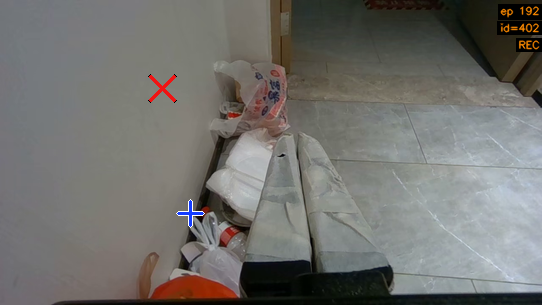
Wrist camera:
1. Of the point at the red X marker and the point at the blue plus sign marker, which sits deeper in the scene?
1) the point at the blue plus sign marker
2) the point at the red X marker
1
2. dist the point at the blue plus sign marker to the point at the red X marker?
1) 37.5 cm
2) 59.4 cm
1
